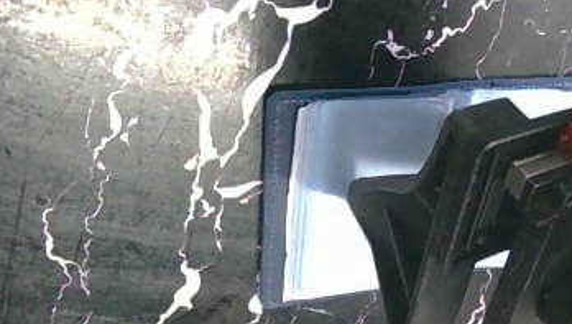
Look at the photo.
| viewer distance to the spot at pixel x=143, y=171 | 27.9cm |
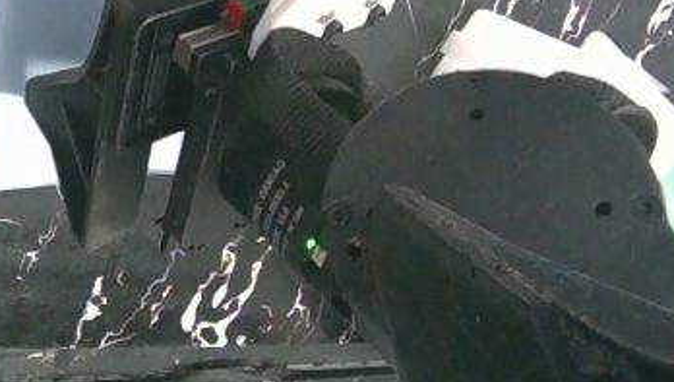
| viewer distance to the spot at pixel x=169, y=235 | 27.1cm |
